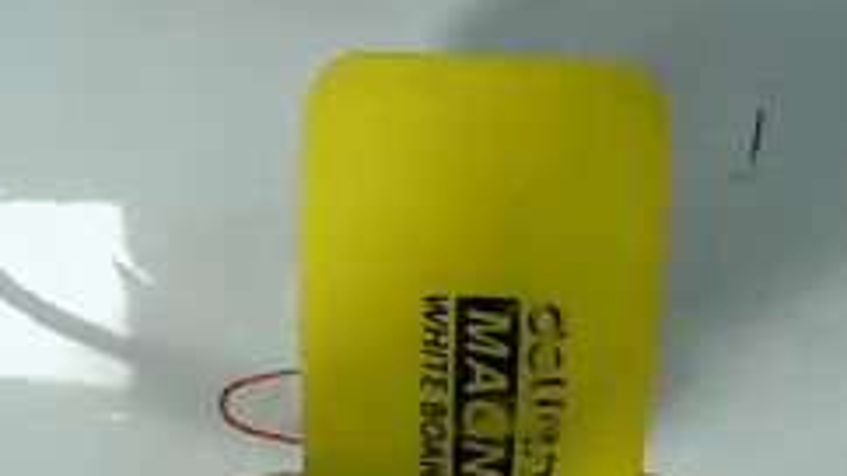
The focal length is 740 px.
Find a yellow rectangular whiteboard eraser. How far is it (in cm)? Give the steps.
Position in the image: (484, 194)
Edge pixels: (302, 399), (649, 399)
Apparent size = 649 - 302 = 347 px
True size ~ 4.5 cm
Depth = focal length * true size / apparent size = 740 * 4.5 / 347 = 9.6 cm
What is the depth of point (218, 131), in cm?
16.1
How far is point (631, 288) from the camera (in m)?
0.092
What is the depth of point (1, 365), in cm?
15.9
